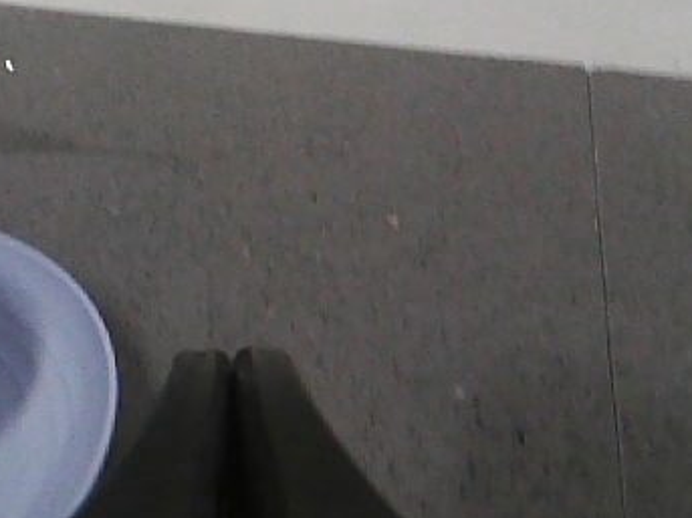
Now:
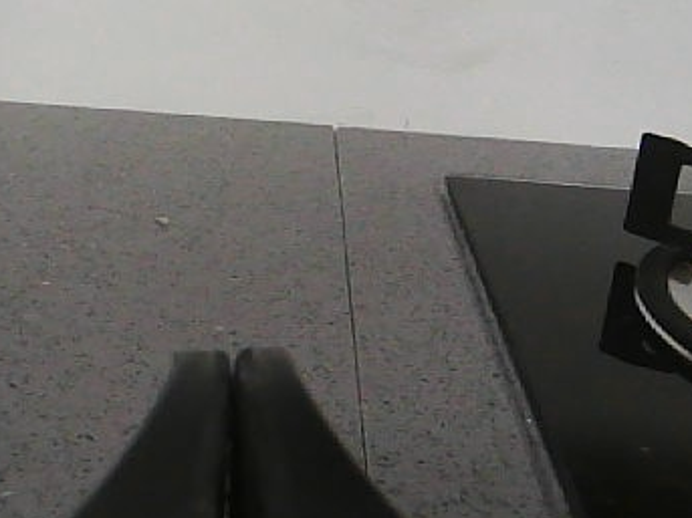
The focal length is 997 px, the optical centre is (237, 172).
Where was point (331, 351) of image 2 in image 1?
[589, 443]
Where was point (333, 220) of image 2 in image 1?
[587, 224]
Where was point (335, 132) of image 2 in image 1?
[589, 77]
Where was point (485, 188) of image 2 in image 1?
out of view
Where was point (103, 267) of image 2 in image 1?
[331, 293]
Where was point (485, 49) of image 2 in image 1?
out of view
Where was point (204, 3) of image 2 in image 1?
out of view
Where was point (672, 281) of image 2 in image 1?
out of view
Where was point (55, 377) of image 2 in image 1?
hidden
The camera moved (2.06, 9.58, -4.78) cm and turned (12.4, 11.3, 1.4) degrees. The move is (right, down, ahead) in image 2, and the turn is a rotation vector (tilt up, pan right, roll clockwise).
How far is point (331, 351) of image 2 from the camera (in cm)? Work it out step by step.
Match in image 1: (589, 443)
Lens distortion: small
Without the rotation = (589, 443) rotated by (-12.4, -11.3, -1.4) degrees = (408, 666)
Parallax in y = 666 - 351 = 315 px
Pixels from centre = 666 - 172 = 494 px
Depth = (focal length · move down - pixels from centre · move ahead) / parallax = (997 · 9.58 - 494 · (-4.78)) / 315 = (9551.26 - (-2361.32)) / 315 = 11912.58 / 315 = 37.8 cm
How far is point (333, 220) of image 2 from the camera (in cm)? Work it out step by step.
Match in image 1: (587, 224)
Lens distortion: small
Without the rotation = (587, 224) rotated by (-12.4, -11.3, -1.4) degrees = (389, 433)
Parallax in y = 433 - 220 = 213 px
Pixels from centre = 433 - 172 = 261 px
Depth = (focal length · move down - pixels from centre · move ahead) / parallax = (997 · 9.58 - 261 · (-4.78)) / 213 = (9551.26 - (-1247.58)) / 213 = 10798.84 / 213 = 50.7 cm
